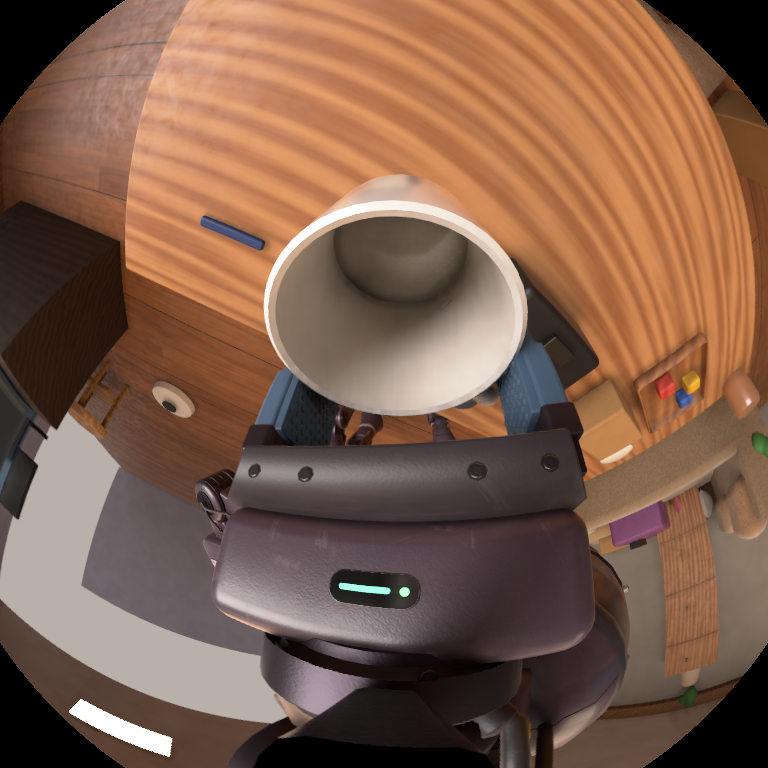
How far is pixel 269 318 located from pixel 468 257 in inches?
4.27

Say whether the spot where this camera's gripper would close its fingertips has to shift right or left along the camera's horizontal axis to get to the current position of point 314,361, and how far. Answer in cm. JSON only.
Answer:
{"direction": "left", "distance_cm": 4.1}

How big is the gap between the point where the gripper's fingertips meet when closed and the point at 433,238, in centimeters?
6.5

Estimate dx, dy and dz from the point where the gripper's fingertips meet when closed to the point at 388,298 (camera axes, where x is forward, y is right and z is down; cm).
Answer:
(3.5, -1.0, -3.8)

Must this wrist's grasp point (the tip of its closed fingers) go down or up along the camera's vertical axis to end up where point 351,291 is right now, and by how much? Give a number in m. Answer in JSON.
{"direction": "up", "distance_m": 0.039}

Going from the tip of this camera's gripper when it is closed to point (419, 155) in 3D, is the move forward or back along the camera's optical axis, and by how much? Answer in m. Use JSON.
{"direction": "forward", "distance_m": 0.144}

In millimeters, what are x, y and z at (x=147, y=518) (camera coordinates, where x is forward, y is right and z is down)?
(4144, -5307, 3018)

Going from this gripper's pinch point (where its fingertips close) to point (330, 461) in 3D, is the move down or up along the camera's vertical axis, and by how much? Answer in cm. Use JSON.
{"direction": "down", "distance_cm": 3.4}

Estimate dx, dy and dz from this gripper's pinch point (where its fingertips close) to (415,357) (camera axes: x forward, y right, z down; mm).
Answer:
(5, 3, 1)

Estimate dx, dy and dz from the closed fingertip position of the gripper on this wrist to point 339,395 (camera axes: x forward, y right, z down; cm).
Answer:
(-1.6, -3.1, 1.9)

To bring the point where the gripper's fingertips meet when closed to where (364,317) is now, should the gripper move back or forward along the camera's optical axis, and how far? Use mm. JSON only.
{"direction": "forward", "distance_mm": 20}

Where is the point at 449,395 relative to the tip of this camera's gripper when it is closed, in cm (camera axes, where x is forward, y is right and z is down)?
(-1.8, 1.4, 1.9)

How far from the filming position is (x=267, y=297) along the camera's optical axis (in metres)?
0.077

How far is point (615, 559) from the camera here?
198.2 cm

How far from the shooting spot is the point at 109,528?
3400 mm

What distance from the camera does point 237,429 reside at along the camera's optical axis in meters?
1.773

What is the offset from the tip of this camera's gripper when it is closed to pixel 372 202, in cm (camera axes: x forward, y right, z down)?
(-7.4, -1.5, -2.8)

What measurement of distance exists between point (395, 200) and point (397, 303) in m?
0.112

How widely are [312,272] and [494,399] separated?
0.102 metres

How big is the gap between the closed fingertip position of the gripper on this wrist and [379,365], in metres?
0.016
